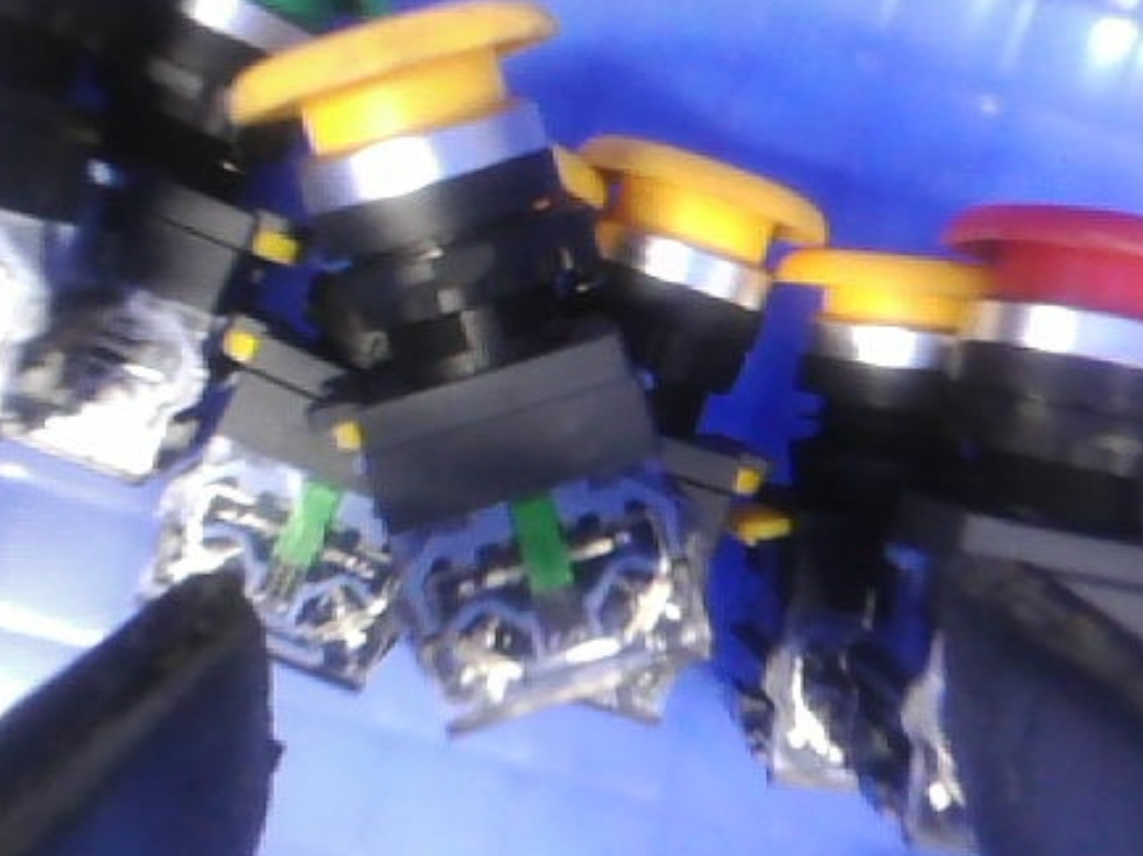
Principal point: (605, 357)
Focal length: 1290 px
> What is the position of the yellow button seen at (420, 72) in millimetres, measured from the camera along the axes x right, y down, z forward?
(-20, -31, 139)
